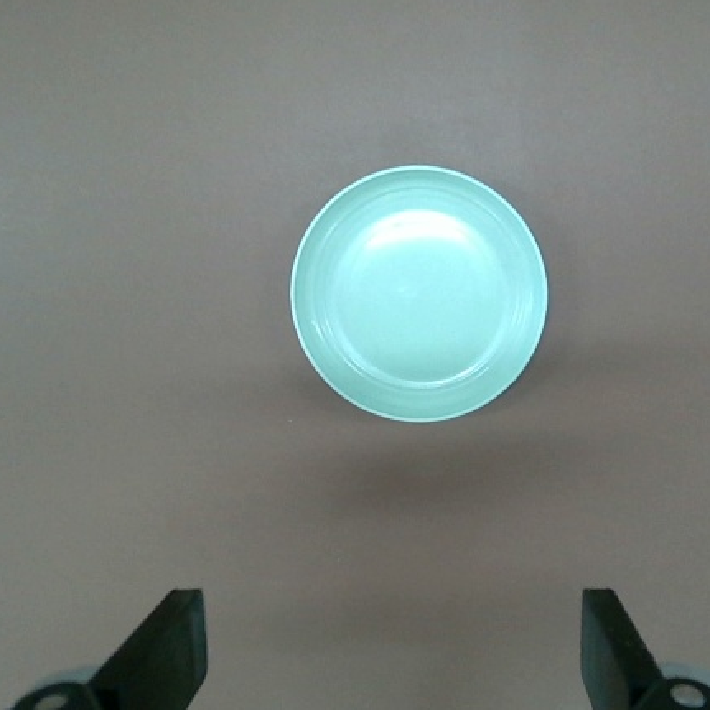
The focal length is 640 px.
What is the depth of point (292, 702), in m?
0.586
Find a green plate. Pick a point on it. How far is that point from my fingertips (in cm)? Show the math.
Where the fingertips would meet: pixel (395, 602), depth ≈ 16.4 cm
Green plate: pixel (420, 279), depth ≈ 51.0 cm
Ahead = object depth − fingertip depth = 51.0 − 16.4 = 34.6 cm
Right of the fingertips ≈ -0.1 cm
Down from the fingertips ≈ -12.8 cm
Straight-line distance = √(ahead² + right² + down²) = √(34.6² + (-0.1)² + (-12.8)²) = 36.9 cm
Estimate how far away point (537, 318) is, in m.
0.495
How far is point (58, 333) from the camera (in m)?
0.527
